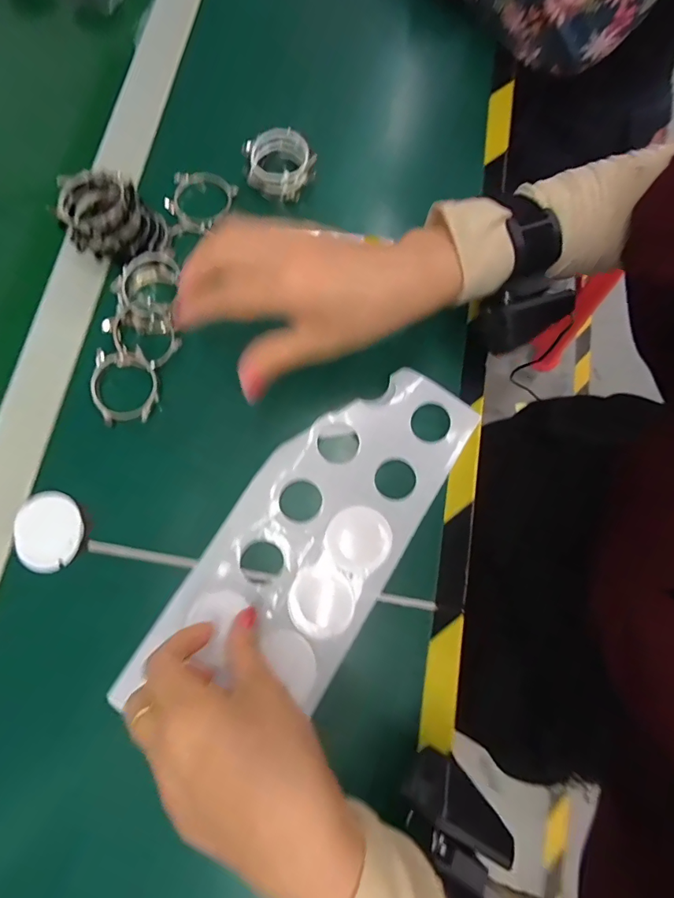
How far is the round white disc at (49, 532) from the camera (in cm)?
29.1
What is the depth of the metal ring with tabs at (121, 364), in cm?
31.3
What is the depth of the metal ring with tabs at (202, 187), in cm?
35.5
